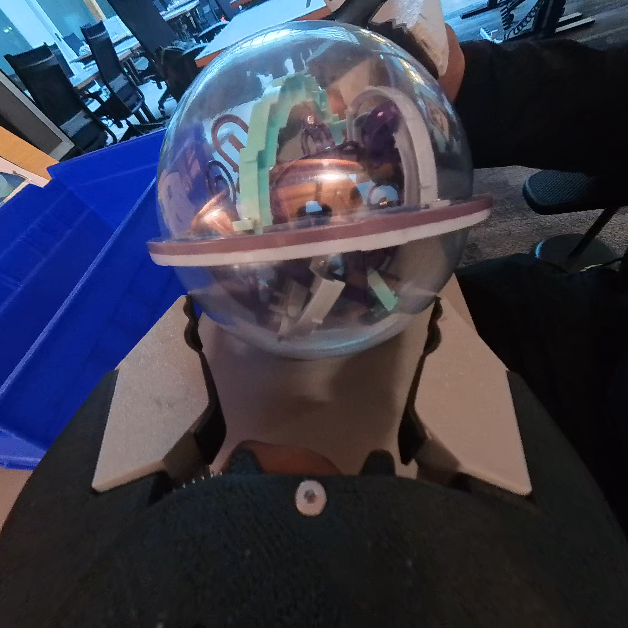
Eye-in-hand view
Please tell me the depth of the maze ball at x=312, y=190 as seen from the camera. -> 8.8 centimetres
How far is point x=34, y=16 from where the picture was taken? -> 446.6 centimetres
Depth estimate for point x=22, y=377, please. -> 11.7 centimetres
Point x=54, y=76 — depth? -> 193.1 centimetres
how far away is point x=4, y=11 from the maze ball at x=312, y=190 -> 786.9 centimetres
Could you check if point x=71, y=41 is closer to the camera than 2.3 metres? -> no
